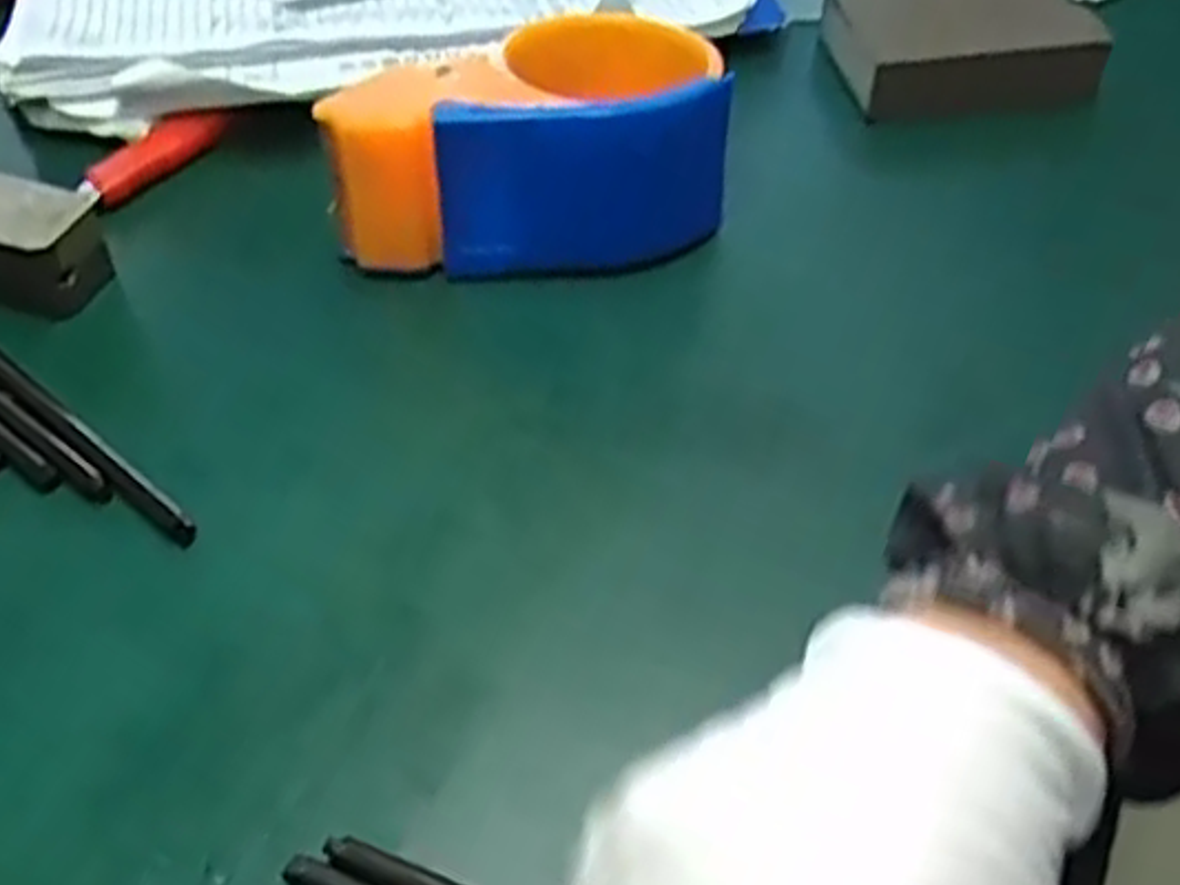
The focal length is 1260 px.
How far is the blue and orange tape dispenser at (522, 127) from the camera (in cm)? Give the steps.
Edge pixels: (331, 180), (729, 114)
Physical size ≈ 14.0 cm
Apparent size = √((729 − 331)² + (180 − 114)²) = 403 px
Depth = focal length × physical size / apparent size = 1260 × 14.0 / 403 = 43.8 cm
